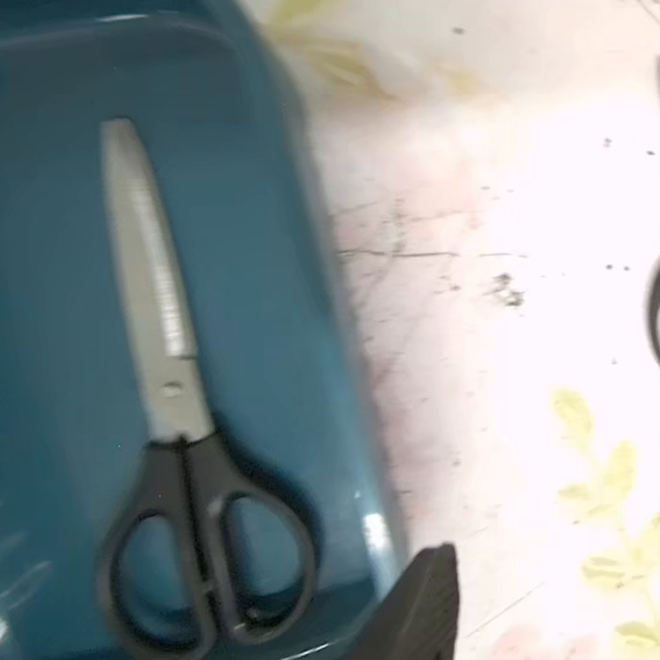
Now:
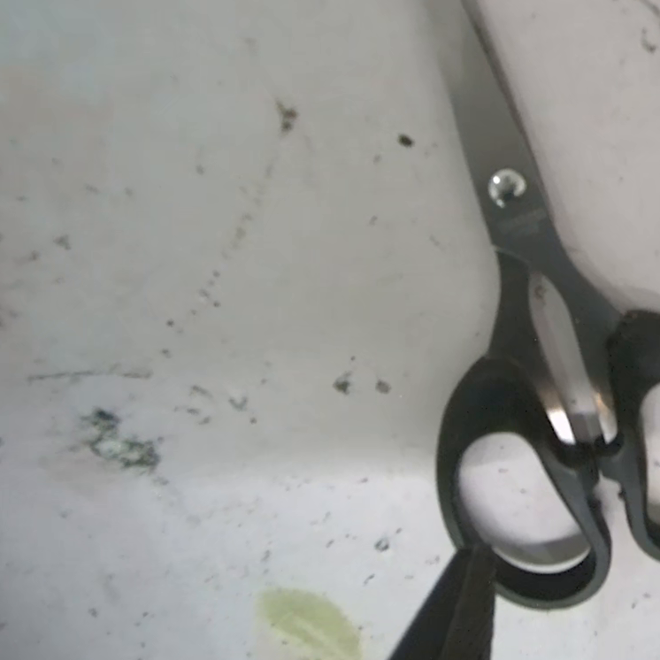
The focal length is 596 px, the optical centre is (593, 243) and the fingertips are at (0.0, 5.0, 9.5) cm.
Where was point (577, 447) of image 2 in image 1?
out of view
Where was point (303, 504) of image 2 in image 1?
[582, 333]
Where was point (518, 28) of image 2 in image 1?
out of view
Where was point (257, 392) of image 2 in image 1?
[572, 268]
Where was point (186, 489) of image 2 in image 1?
[530, 320]
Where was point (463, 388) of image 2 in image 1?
out of view
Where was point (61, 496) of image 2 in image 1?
[474, 320]
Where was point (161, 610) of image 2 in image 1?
[504, 394]
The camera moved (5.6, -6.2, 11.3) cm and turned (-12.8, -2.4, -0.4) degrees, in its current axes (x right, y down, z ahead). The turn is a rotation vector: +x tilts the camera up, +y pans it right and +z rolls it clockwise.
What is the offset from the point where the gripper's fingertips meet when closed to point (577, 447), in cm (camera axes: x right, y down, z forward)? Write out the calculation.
In image 1: out of view, so can't triangulate
Estimated depth ≈ 10.7 cm
Right of the camera ≈ -0.3 cm
Down from the camera ≈ 3.4 cm
From the fingertips = (right, down, depth) - fingertips = (-0.3, 3.4, 10.7) - (0.0, 5.0, 9.5) = (-0.3, -1.6, 1.2) cm
Between the fingers? no
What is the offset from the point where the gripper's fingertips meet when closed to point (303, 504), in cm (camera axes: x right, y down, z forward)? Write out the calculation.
In image 1: (582, 333)
Lens distortion: small
Without the rotation = (582, 333) rotated by (12.8, 2.4, 0.4) degrees = (607, 199)
Disparity in y = 199 - 504 = -305 px
Pixels from centre = 199 - 243 = -44 px
Depth = (focal length × move down - pixels from centre × move ahead) / disparity = (596 × (-6.2) - (-44) × 11.3) / (-305) = (-3695.2 - (-497.2)) / (-305) = -3198 / (-305) = 10.5 cm
Right of the camera ≈ -5.1 cm
Down from the camera ≈ 4.3 cm
From the fingertips = (right, down, depth) - fingertips = (-5.1, 4.3, 10.5) - (0.0, 5.0, 9.5) = (-5.1, -0.7, 1.0) cm
Between the fingers? no
